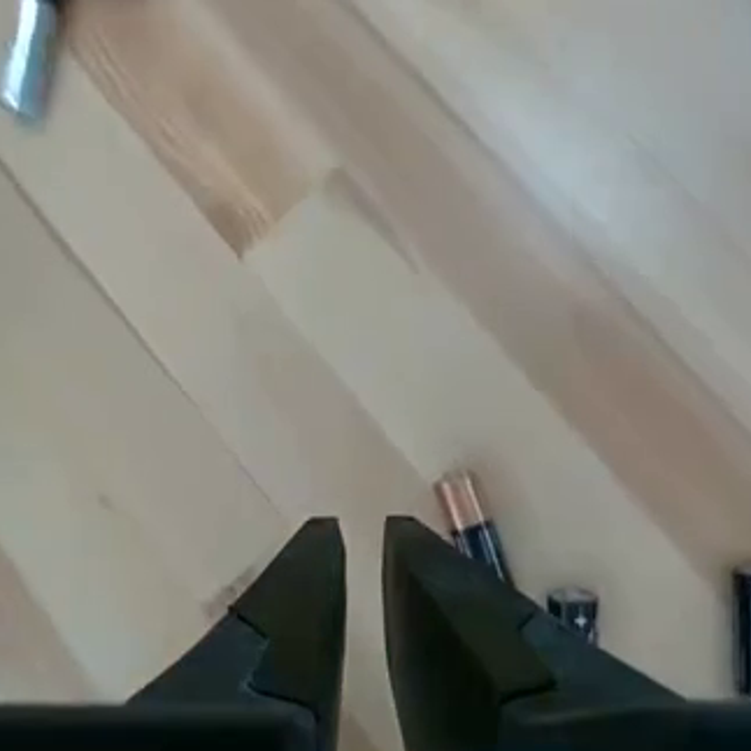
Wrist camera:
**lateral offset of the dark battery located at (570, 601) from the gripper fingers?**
Something like 7.2 centimeters to the right.

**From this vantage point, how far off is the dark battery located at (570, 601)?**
21.6 centimeters.

